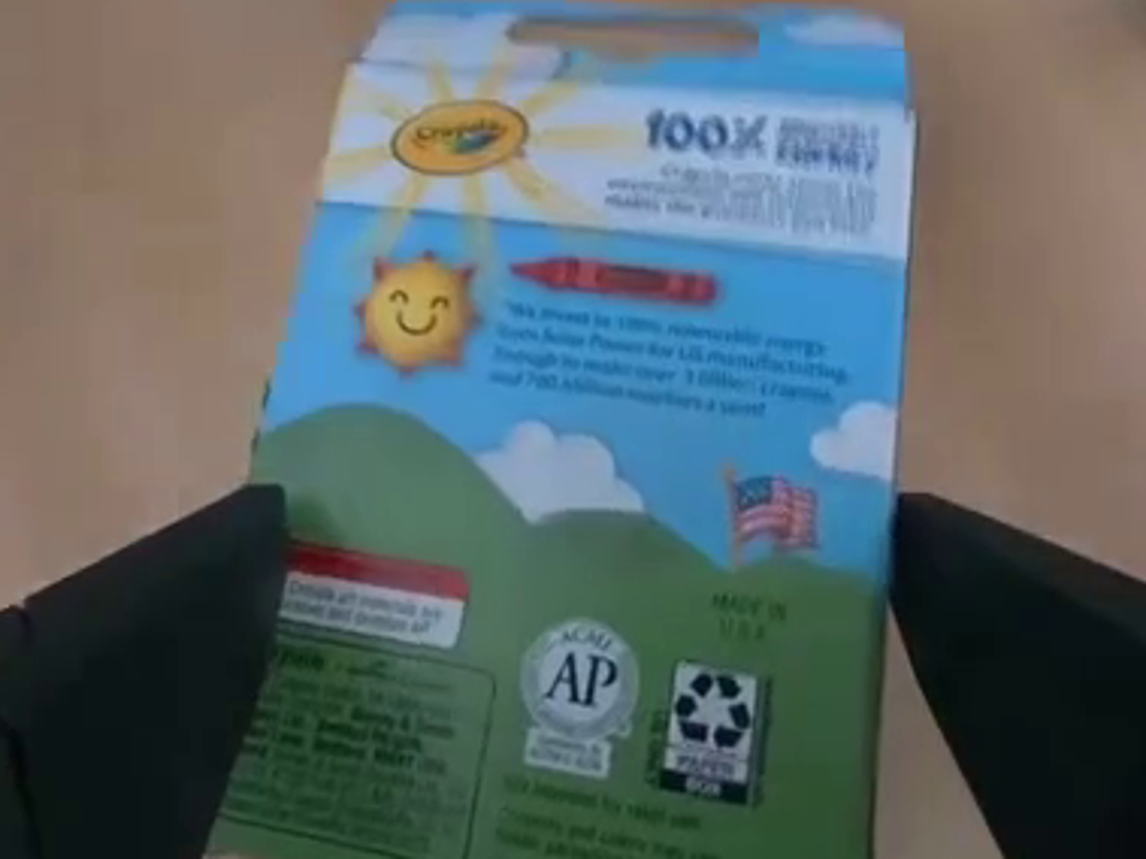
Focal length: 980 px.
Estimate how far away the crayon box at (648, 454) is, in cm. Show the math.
True span ≈ 6.8 cm
Edge pixels: (262, 431), (893, 470)
Span in the image = sqrt((893 - 262)^2 + (470 - 431)^2) = 632 px
Distance from the camera = focal length * true span / span in the image = 980 * 6.8 / 632 = 10.5 cm
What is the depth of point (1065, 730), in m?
0.078
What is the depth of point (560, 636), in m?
0.099
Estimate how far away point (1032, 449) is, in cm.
12.8
